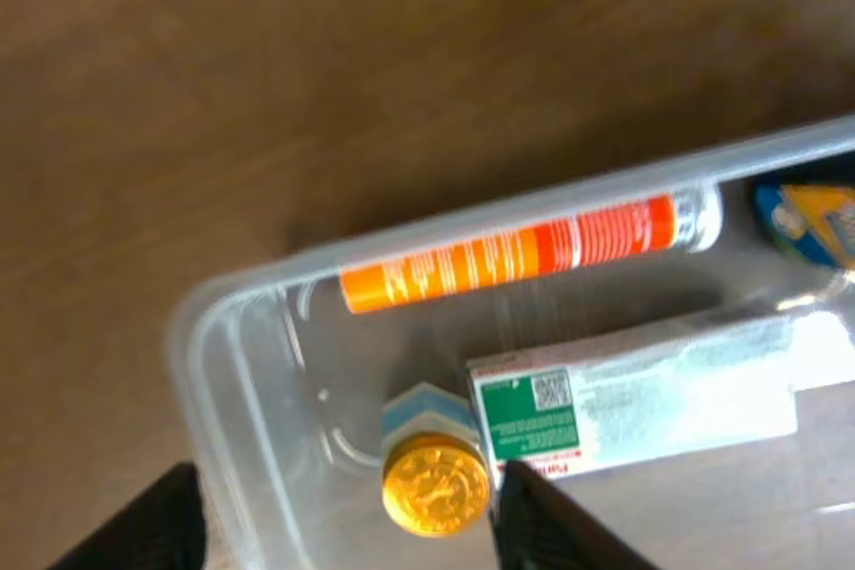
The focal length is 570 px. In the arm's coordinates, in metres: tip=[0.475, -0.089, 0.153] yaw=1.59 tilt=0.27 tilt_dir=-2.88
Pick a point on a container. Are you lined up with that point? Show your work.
Container: at (768, 518)
Spot straight below the gripper: (376, 316)
Error right in the image ~ 0.185 m
Error up in the image ~ -0.103 m
Image right, in the arm's axes = (cos(yaw), sin(yaw)) = (cos(1.59), sin(1.59)) = (-0.019, 1.000)
Image up, in the arm's axes = (-sin(yaw), cos(yaw)) = (-1.000, -0.019)
Move = error right * image right + error up * image up = 0.185 * (-0.019, 1.000) + (-0.103) * (-1.000, -0.019) = (0.099, 0.187) m
New position = tip + move = (0.475, -0.089) + (0.099, 0.187) = (0.574, 0.098) m
Distance to move = sqrt(0.099**2 + 0.187**2) = 0.212 m
Lined up (within 0.02 m)? 0.212 >= 0.02, so no
